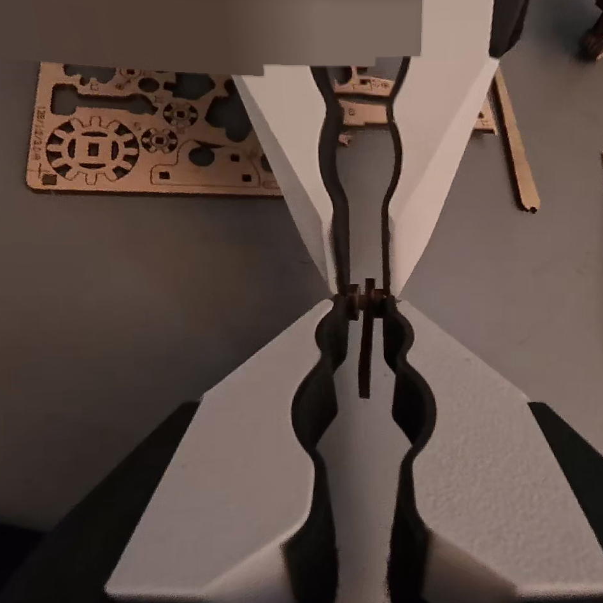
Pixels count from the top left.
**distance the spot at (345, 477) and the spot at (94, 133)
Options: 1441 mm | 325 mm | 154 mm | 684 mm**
154 mm

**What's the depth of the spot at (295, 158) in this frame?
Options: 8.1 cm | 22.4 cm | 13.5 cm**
13.5 cm

